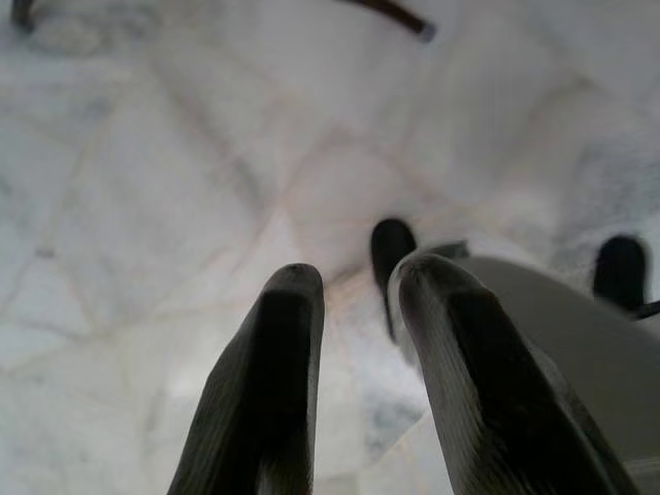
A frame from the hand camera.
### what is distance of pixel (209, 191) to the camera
67.7 cm.

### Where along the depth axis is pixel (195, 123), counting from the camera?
66.9 cm.

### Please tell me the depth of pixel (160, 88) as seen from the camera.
67.1 cm.

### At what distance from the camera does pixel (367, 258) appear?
66.0 cm.

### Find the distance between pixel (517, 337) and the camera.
6.6 cm.

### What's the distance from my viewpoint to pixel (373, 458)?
68.9 cm.

